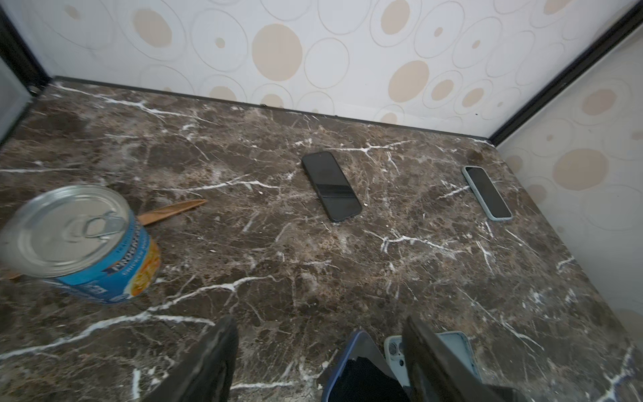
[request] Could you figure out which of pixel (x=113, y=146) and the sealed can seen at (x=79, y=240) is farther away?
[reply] pixel (x=113, y=146)
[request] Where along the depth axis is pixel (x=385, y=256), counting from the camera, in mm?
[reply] 406
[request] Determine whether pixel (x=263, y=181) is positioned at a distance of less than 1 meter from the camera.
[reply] Yes
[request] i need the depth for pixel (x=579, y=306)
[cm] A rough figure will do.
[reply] 47
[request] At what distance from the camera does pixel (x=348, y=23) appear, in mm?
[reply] 452
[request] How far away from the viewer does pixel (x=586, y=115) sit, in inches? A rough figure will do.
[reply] 23
